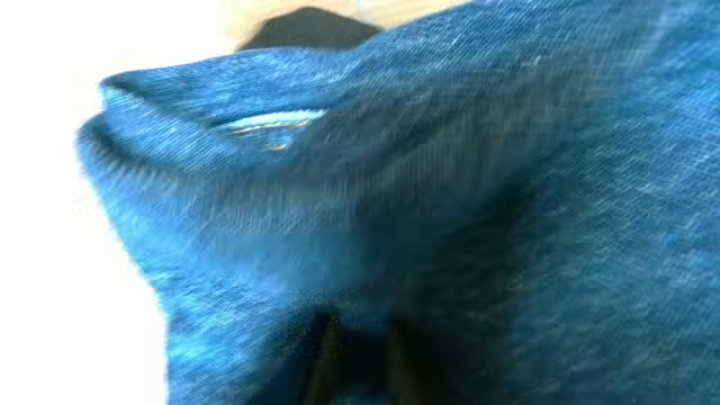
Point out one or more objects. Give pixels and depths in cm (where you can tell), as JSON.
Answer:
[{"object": "black cloth", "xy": [309, 26]}, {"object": "blue cloth", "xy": [451, 203], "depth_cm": 11.0}]

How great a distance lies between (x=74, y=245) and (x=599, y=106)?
23.3 centimetres

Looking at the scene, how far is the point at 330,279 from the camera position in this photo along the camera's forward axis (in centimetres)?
10.9

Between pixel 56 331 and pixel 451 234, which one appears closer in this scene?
pixel 451 234

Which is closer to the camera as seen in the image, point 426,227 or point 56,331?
point 426,227

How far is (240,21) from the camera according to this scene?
0.600 ft

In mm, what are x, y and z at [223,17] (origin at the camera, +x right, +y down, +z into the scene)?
(-72, -97, 188)

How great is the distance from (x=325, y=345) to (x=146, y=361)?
140 millimetres

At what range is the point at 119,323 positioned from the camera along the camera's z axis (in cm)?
17.6

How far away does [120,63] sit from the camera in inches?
8.04

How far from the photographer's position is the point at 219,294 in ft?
0.384

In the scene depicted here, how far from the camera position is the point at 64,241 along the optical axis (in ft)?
0.596

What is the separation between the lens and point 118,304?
177mm

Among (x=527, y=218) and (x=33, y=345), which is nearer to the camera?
(x=527, y=218)

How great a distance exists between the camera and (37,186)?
0.608 feet

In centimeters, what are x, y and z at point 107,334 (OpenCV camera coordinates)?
(-12.3, 6.4, 17.5)

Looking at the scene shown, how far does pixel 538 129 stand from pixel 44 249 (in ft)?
0.752

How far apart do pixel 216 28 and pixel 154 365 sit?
0.563 feet
